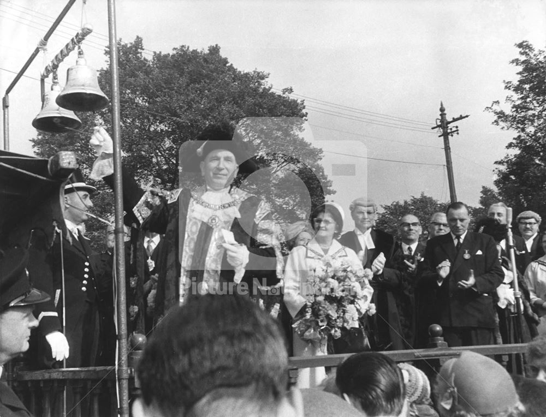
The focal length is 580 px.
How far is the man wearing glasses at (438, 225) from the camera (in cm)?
521.1
